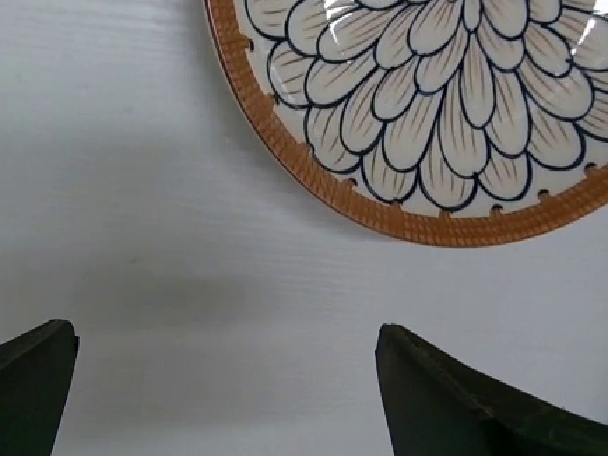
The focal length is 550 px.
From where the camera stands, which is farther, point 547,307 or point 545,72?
point 547,307

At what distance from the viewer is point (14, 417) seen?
10.4 centimetres

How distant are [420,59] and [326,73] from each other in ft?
0.129

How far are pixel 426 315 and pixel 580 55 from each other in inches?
4.93

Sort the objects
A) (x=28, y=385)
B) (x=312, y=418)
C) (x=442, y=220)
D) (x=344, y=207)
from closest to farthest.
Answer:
(x=28, y=385)
(x=344, y=207)
(x=442, y=220)
(x=312, y=418)

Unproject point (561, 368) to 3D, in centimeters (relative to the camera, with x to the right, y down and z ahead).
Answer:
(13.2, 7.3, 29.3)

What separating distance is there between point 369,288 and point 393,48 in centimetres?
10.2

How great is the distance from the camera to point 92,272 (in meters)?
0.220

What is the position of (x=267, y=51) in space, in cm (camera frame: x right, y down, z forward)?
(-1.3, -6.2, 19.9)

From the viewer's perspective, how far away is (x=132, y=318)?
0.751 ft

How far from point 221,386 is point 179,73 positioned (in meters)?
0.138

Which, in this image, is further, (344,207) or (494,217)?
(494,217)

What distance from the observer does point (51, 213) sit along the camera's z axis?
210 mm

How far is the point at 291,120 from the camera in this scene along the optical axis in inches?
7.96

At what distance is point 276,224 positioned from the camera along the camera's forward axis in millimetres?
235

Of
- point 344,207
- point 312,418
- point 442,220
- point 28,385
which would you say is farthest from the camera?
point 312,418

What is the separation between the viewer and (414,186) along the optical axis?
224 millimetres

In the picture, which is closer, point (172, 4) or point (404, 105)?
point (172, 4)

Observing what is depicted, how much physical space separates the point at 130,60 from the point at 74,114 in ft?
0.095

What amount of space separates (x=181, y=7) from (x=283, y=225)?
9.3 centimetres

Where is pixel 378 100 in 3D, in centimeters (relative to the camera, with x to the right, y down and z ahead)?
(2.8, -4.9, 22.3)

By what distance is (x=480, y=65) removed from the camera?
0.764 ft

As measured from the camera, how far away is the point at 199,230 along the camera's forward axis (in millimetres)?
227
